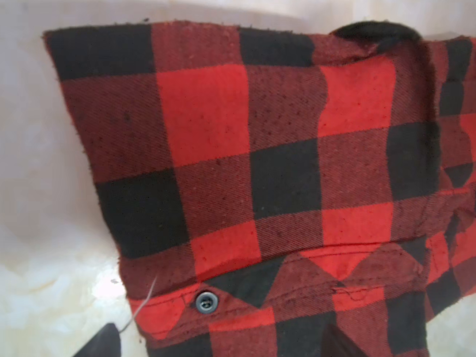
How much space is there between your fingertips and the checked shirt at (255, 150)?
approx. 8.2 cm
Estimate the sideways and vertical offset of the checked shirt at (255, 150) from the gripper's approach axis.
right by 2.0 cm, then up by 5.2 cm
